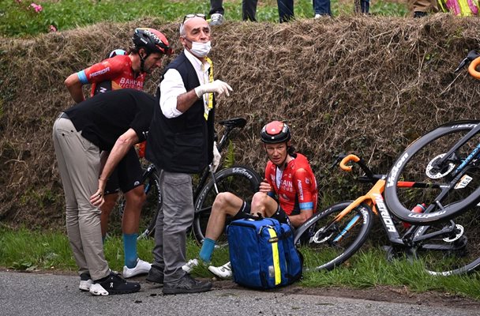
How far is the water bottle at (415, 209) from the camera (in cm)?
1470.3
